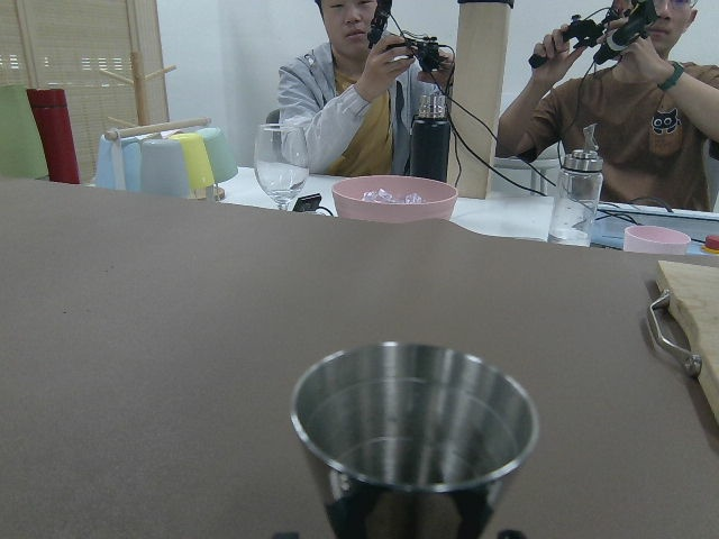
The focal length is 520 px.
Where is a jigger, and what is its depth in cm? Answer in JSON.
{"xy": [416, 431], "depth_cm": 12.4}
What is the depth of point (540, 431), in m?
0.27
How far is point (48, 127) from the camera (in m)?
0.91
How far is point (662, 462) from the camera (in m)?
0.25
